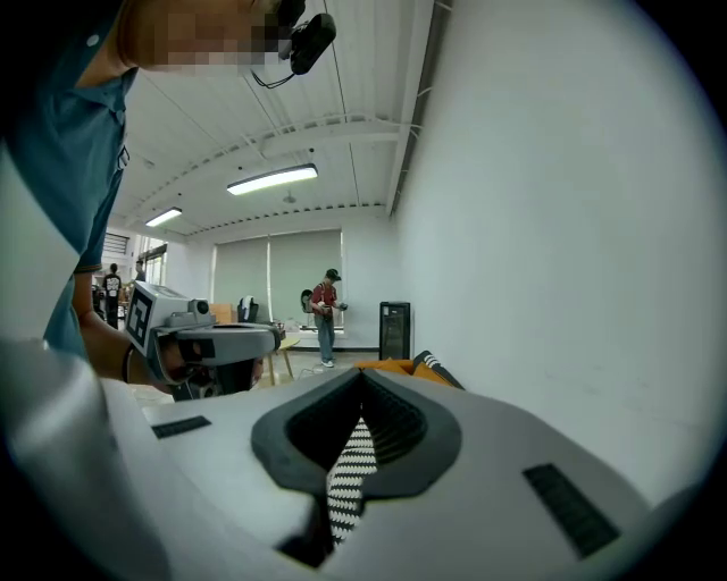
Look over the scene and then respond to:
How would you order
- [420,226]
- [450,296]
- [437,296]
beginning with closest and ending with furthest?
[450,296] → [437,296] → [420,226]

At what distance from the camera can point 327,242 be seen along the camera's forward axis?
3132mm

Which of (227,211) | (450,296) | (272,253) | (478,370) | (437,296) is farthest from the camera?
(272,253)

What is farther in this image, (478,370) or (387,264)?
(387,264)

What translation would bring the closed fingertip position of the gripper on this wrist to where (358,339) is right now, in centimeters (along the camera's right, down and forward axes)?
(-14.1, 84.6, 293.8)

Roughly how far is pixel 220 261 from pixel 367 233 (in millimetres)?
3355

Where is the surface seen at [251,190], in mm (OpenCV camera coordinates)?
(-1287, -1130, 1544)

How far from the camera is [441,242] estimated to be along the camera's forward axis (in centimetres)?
110.8

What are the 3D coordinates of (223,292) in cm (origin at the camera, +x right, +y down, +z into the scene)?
(-322.7, 3.4, 319.8)

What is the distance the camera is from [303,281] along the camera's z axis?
319.2 cm

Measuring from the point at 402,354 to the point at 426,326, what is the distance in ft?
2.203

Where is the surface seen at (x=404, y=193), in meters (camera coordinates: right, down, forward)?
(0.493, -1.250, 1.996)

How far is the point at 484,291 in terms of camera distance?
662mm

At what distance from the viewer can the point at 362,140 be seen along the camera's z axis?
1272mm

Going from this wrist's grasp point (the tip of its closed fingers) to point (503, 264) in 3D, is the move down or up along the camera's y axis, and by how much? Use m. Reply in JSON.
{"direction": "up", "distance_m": 0.148}

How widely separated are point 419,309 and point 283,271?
2.727 meters

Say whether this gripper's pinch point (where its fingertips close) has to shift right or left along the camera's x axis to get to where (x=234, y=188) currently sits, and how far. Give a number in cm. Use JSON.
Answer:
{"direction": "left", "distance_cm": 145.4}

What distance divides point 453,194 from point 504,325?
744 mm

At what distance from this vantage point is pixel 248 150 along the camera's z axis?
48.97 inches

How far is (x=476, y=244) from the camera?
2.278 ft

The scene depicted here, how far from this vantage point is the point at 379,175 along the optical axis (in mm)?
2052

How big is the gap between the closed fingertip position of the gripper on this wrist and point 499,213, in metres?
0.730

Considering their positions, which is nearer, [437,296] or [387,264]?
[437,296]

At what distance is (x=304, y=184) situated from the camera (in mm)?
2113

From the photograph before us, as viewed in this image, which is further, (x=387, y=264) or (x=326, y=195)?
(x=387, y=264)

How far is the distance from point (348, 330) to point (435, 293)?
2.110 meters

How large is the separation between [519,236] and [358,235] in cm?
273.8
